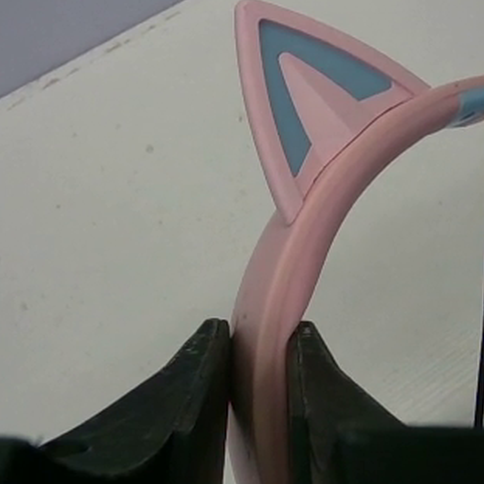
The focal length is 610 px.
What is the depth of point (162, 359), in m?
0.470
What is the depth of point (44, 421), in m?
0.459
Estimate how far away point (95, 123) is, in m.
0.590
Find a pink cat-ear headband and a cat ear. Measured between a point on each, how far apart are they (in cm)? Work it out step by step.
Pink cat-ear headband: pixel (334, 110), depth ≈ 13.7 cm
Cat ear: pixel (314, 81), depth ≈ 13.7 cm
Offset in the image plane ≈ 0.8 cm
Depth offset = 13.7 - 13.7 = 0.0 cm
Distance = √(offset in the image plane² + depth offset²) = √(0.8² + 0.0²) = 0.8 cm
